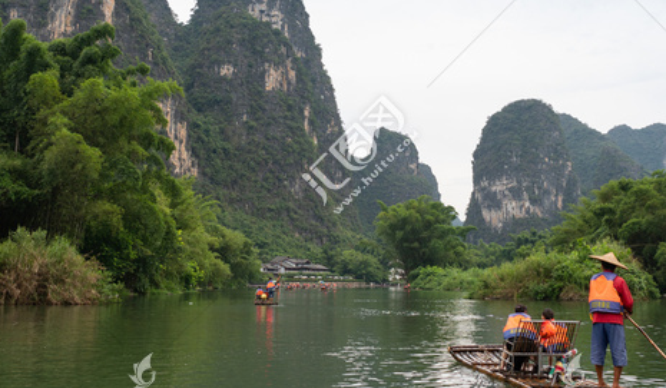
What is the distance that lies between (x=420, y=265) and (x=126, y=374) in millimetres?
66454

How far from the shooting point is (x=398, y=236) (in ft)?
249

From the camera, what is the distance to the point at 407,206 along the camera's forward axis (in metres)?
76.1

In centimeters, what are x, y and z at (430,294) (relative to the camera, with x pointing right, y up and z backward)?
(766, -780, -5757)

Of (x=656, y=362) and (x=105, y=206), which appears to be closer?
(x=656, y=362)

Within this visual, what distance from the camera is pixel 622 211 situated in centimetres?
5034

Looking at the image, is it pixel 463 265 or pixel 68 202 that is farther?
pixel 463 265

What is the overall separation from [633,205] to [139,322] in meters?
39.1

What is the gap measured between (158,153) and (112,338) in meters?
21.4

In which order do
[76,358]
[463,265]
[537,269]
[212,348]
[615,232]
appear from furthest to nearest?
1. [463,265]
2. [615,232]
3. [537,269]
4. [212,348]
5. [76,358]

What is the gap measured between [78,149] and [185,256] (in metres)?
19.2

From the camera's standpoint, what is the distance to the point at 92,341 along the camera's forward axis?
15685 mm

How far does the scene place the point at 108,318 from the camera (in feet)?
73.1

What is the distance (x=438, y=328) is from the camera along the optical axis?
22.3 meters

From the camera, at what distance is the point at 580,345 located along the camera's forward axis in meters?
16.8

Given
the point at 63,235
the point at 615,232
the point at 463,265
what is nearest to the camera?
the point at 63,235

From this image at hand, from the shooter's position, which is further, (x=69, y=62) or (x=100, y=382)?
(x=69, y=62)

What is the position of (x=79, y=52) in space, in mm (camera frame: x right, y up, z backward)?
(-11806, 6645, -34338)

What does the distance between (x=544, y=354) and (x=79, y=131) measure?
79.0 feet

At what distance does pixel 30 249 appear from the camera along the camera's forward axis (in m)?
26.9

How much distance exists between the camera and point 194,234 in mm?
49079

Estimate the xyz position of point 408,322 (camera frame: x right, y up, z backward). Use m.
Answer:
(2.57, -4.31, -24.80)

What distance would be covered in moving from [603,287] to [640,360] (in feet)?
18.0
